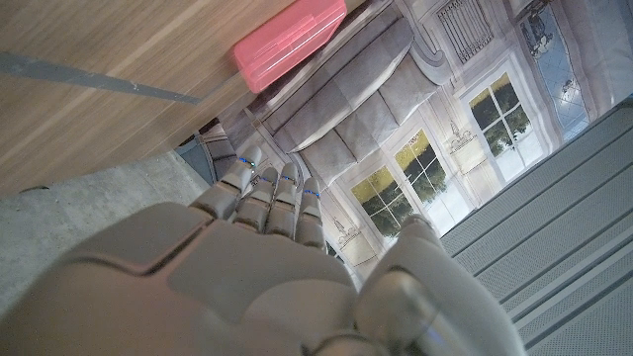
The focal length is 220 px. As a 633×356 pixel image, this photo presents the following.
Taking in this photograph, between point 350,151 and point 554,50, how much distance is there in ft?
2.78

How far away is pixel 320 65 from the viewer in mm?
733

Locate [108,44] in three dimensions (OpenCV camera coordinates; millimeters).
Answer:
(-179, -111, 187)

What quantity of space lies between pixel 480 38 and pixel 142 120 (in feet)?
3.38

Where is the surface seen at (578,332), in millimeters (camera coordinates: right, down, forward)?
(1190, 625, 1011)

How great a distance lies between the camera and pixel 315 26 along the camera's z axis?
36.7cm

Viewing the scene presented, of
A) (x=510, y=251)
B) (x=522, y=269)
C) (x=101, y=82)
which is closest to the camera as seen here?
(x=101, y=82)

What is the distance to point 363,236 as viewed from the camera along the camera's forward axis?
2.992 feet

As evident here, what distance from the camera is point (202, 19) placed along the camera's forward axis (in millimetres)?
240

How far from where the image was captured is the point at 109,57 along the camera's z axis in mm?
199

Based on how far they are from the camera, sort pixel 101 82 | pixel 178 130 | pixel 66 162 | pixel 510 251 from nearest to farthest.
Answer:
pixel 101 82, pixel 66 162, pixel 178 130, pixel 510 251

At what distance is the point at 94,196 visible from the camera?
0.40 meters

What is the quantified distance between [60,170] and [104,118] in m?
0.13

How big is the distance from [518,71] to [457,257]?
1.23 m

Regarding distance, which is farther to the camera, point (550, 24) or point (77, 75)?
point (550, 24)

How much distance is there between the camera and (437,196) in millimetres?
893

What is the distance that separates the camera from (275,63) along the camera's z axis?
0.37m

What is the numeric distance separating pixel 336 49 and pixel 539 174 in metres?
2.06

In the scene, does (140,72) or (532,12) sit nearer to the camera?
(140,72)

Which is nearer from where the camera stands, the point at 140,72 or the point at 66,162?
the point at 140,72

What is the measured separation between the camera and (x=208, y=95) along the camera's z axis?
480mm

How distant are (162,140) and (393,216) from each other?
781mm

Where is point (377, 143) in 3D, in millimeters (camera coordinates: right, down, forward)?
(210, -138, 791)
